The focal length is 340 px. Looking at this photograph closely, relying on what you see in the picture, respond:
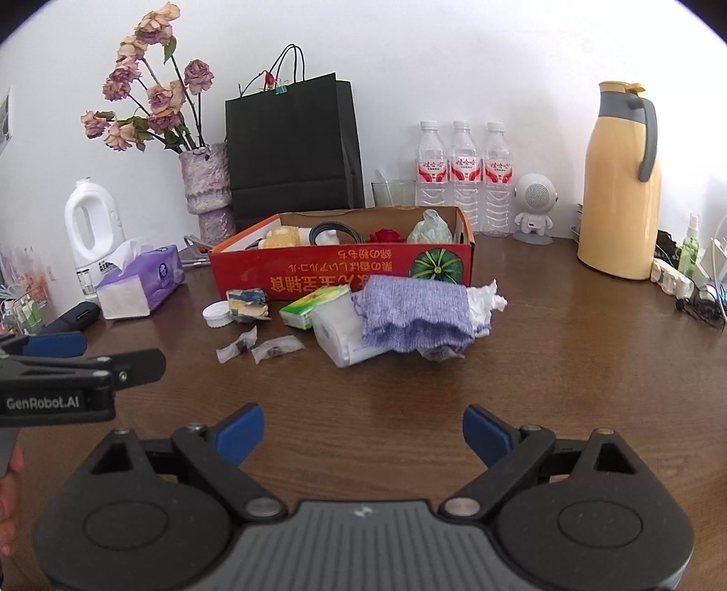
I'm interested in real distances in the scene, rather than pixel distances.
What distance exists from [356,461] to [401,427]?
4.1 cm

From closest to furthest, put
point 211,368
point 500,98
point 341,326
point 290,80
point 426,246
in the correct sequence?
point 341,326 < point 211,368 < point 426,246 < point 500,98 < point 290,80

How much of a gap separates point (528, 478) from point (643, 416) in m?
0.219

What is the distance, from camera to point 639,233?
0.367 meters

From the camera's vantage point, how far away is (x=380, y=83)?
0.544m

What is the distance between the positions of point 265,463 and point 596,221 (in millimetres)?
539

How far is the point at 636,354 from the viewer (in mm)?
255

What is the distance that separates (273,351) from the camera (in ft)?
1.021

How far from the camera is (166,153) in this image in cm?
71.0

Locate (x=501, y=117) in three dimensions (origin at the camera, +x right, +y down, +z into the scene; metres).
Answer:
(0.265, -0.407, 0.524)

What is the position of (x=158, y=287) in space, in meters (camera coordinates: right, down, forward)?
(-0.313, -0.062, 0.444)

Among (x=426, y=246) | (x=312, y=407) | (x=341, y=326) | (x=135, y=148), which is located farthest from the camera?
(x=135, y=148)

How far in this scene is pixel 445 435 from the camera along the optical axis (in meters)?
0.212

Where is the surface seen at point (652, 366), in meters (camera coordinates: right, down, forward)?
(0.278, 0.037, 0.237)

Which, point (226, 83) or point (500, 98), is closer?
point (500, 98)

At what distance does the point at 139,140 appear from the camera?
0.525 meters

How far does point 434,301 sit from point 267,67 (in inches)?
26.73

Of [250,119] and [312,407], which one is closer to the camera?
[312,407]

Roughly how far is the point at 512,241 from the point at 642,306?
0.291 metres

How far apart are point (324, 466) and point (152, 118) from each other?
678 mm

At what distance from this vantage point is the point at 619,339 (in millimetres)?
280

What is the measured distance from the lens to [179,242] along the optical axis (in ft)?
2.749

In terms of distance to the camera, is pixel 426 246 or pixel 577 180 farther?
pixel 577 180
